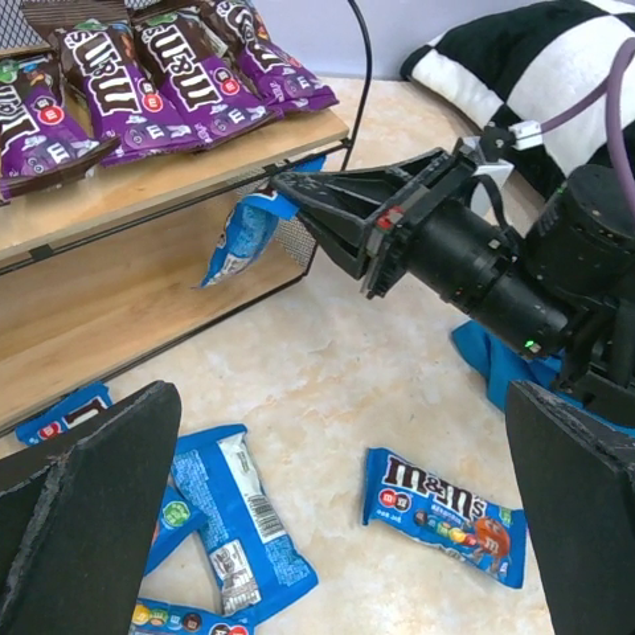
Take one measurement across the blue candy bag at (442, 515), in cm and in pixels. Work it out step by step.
Real span ≈ 12.9 cm
Edges: (366, 482), (524, 551)
Span in pixels = √((524 − 366)² + (551 − 482)²) = 172 px
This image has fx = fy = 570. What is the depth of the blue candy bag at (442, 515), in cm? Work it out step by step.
Depth = focal length × real span ÷ span in pixels = 570 × 12.9 ÷ 172 = 42.8 cm
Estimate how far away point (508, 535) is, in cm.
42.8
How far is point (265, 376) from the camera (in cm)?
46.6
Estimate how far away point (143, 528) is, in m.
0.121
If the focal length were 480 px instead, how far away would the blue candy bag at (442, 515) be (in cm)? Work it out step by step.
Depth = focal length × real span ÷ span in pixels = 480 × 12.9 ÷ 172 = 36.0 cm
